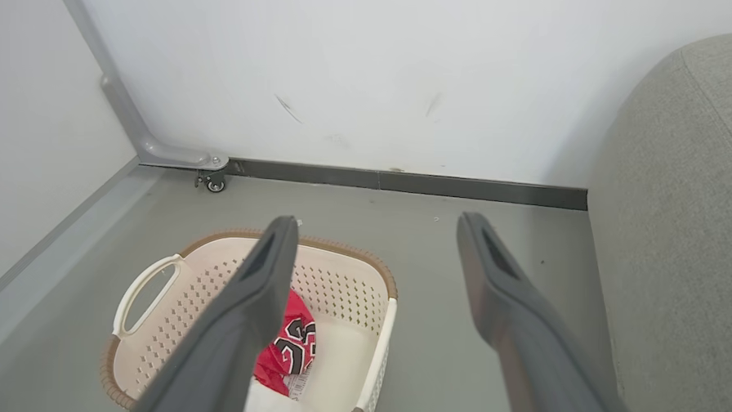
[INFO] nearest to cam (point (x=194, y=155)|point (x=347, y=342)): Point (x=347, y=342).
[INFO] camera-to-point (x=575, y=315) distance: 21.4 inches.
[INFO] camera-to-point (x=28, y=333) distance: 24.0 inches.
